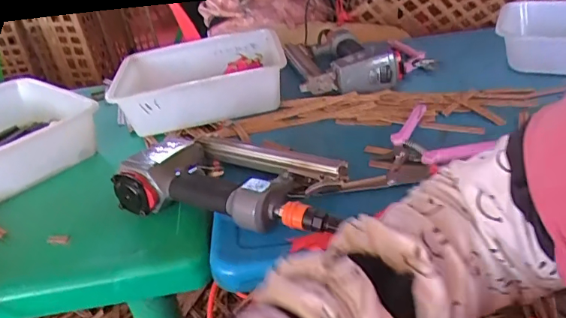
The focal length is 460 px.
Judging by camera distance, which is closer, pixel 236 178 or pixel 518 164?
pixel 518 164

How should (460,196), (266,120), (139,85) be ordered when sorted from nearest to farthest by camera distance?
1. (460,196)
2. (266,120)
3. (139,85)

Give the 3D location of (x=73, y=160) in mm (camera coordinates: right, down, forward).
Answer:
(-305, 2, 676)

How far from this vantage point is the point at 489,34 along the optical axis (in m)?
0.68

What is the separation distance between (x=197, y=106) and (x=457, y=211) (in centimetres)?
51.1

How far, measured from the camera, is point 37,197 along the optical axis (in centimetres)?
62.0

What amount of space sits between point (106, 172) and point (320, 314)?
20.58 inches

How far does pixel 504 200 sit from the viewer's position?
0.24 m

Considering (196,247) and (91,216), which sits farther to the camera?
(91,216)

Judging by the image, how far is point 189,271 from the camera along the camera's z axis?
0.48 metres

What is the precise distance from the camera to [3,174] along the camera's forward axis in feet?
2.02

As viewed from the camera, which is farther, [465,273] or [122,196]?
[122,196]

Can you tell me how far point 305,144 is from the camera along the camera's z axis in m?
0.63

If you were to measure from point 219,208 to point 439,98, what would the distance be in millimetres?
345

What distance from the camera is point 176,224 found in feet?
1.71

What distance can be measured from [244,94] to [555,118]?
0.51 m

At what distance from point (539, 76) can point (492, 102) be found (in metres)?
0.11

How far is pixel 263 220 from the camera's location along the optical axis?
1.533ft

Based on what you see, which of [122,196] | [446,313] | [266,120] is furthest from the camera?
[266,120]

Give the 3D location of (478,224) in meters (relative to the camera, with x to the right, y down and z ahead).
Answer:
(0.108, 0.036, 0.257)

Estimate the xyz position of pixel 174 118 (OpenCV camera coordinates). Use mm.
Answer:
(-164, -61, 703)

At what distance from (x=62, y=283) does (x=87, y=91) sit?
1.714 ft

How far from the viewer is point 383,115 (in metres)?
0.65
